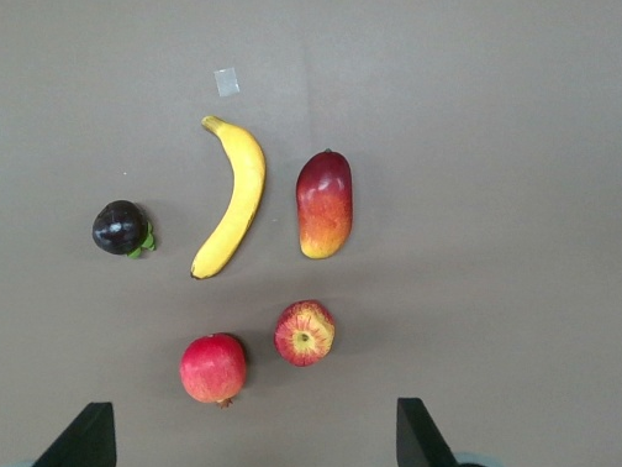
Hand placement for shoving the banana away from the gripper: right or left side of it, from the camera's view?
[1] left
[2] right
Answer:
[2] right
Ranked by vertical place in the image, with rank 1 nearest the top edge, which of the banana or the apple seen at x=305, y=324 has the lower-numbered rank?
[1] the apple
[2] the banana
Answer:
[2] the banana
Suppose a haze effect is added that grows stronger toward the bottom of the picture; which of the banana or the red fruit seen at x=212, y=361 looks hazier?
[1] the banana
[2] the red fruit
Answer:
[2] the red fruit
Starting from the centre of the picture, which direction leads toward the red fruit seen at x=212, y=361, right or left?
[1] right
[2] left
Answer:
[2] left
